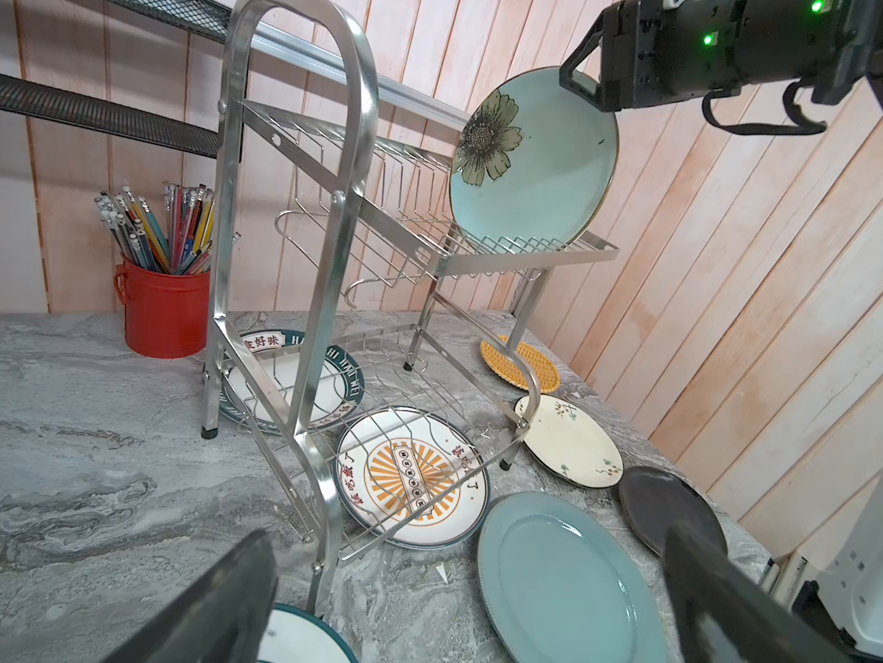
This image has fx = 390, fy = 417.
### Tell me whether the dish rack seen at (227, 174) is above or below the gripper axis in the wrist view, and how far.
Up: 4.6 centimeters

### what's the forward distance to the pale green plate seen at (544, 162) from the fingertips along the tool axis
41.8 centimeters

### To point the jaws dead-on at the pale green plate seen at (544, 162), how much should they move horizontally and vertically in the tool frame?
Right: 9.4 centimeters, then up: 4.0 centimeters

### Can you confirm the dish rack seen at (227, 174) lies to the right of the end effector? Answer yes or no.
No

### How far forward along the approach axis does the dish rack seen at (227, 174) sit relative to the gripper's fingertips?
28.1 centimeters

